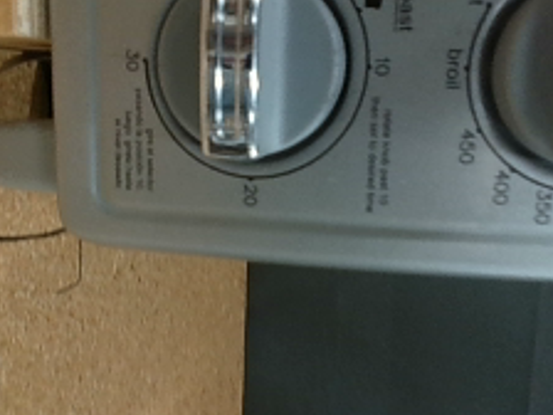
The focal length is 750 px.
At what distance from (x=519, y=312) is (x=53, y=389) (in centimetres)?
30.3

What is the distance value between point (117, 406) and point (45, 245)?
0.10m

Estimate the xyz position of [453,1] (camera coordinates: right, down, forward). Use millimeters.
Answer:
(32, -37, 138)

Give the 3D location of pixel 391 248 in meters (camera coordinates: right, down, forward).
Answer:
(0.022, 0.008, 0.146)

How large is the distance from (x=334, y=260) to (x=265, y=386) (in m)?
0.41

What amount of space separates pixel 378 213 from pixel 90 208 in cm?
6.0

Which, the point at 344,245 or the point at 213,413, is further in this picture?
the point at 213,413

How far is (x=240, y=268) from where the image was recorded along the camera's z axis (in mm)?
522

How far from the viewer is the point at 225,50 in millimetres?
125

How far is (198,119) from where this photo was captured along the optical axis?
143 mm

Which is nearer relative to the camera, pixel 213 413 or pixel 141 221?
pixel 141 221

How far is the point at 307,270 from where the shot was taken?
0.53 meters

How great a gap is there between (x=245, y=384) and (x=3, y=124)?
39.9 cm

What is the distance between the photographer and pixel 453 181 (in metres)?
0.14

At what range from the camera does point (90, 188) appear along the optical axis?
0.512ft

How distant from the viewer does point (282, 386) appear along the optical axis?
54.0cm

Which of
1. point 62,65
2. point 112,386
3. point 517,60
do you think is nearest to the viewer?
point 517,60

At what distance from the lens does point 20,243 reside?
0.27m

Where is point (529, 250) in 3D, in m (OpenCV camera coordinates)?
(0.047, 0.008, 0.142)

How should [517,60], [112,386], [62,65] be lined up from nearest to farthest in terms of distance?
[517,60] → [62,65] → [112,386]

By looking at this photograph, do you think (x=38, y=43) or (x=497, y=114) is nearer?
(x=497, y=114)

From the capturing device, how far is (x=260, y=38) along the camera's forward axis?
13.0 cm

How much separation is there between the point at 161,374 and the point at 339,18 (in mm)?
298
